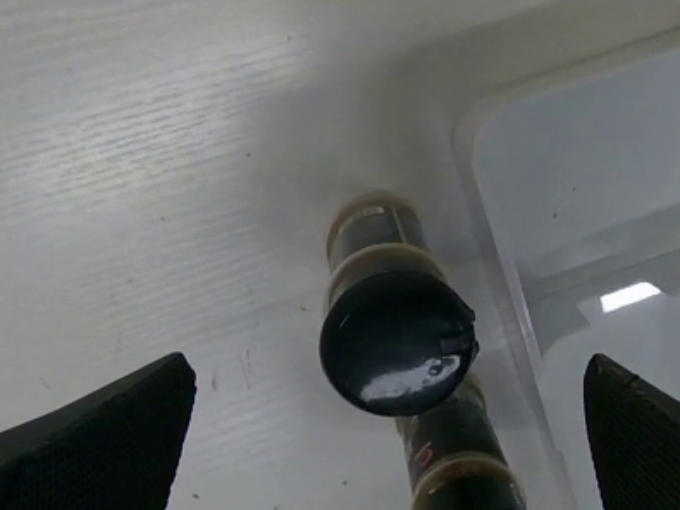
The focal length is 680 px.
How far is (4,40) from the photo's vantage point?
0.252 m

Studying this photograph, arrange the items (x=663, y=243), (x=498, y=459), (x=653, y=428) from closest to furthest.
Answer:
(x=653, y=428) < (x=498, y=459) < (x=663, y=243)

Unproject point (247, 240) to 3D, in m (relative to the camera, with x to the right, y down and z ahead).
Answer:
(-0.036, -0.006, 0.273)

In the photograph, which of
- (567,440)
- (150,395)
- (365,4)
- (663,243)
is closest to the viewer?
(150,395)

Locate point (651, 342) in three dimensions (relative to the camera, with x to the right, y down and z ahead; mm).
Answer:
(137, 38, 284)

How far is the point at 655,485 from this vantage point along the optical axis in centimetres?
9.6

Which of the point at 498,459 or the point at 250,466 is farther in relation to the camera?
the point at 250,466

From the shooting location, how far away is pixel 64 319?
0.282 m

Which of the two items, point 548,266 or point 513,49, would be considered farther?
point 548,266

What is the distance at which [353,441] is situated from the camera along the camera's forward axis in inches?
11.82

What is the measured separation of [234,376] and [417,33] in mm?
157

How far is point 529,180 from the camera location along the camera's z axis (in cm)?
26.5

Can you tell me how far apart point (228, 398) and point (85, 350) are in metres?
0.061

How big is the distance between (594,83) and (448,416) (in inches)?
5.49

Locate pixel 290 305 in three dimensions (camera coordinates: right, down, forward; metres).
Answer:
(-0.020, 0.021, 0.282)

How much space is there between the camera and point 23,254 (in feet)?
0.900

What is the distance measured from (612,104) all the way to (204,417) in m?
0.212

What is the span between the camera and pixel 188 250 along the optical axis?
0.900 ft

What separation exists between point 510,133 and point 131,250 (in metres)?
0.155

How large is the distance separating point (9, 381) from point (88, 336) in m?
0.039

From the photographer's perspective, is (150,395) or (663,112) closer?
(150,395)

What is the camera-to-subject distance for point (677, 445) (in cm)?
8.9

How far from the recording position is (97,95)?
25.7 centimetres
